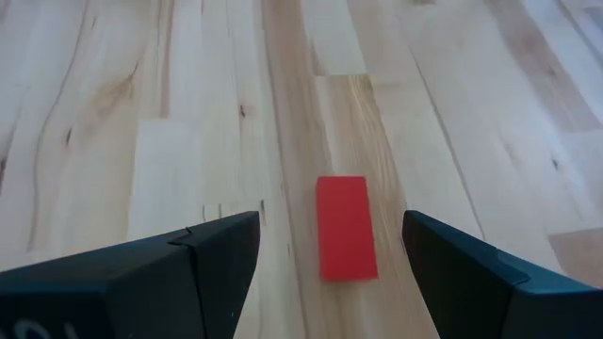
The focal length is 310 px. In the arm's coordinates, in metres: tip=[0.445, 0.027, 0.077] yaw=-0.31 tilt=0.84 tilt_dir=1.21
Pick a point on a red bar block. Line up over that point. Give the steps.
Red bar block: at (346, 241)
Going straight down, the gripper lands at: (315, 267)
Gap right in the image ≈ 0.017 m
Gap up in the image ≈ 0.013 m
Image right, in the arm's axes = (cos(yaw), sin(yaw)) = (cos(-0.31), sin(-0.31)) = (0.952, -0.305)
Image up, in the arm's axes = (-sin(yaw), cos(yaw)) = (0.305, 0.952)
Move = gap right × image right + gap up × image up = 0.017 × (0.952, -0.305) + 0.013 × (0.305, 0.952) = (0.020, 0.007) m
Target = tip + move = (0.445, 0.027) + (0.020, 0.007) = (0.465, 0.034) m
Distance to move = √(0.020² + 0.007²) = 0.021 m
Lined up to begin with (within 0.02 m)? 0.021 ≥ 0.02, so no
